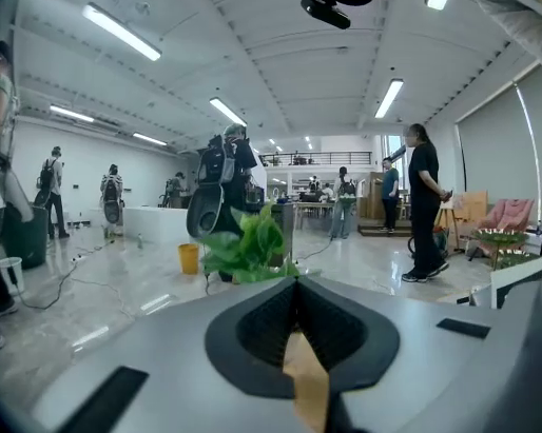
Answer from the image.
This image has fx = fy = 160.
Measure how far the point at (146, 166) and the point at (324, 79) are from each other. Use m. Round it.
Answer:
5.4 m
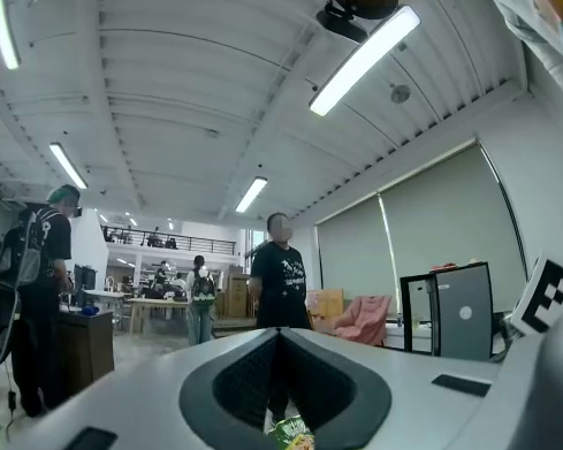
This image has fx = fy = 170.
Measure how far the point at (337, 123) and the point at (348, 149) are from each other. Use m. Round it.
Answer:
0.5 m
